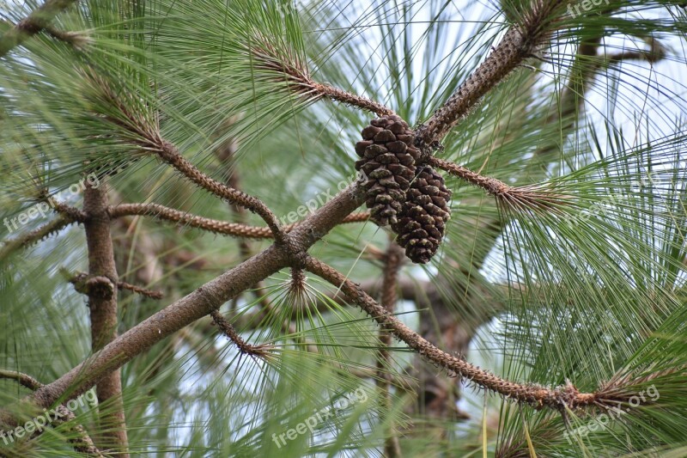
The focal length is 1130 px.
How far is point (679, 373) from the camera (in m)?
0.790
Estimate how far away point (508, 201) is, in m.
0.876
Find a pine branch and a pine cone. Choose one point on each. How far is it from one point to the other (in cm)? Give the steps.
Pine branch: at (453, 362), depth ≈ 86.1 cm
Pine cone: at (386, 166), depth ≈ 84.3 cm
Gap in the image plane ≈ 15.7 cm
Depth gap = 86.1 - 84.3 = 1.8 cm
Total distance = sqrt(gap in the image plane^2 + depth gap^2) = sqrt(15.7^2 + 1.8^2) = 15.8 cm
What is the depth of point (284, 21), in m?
0.890
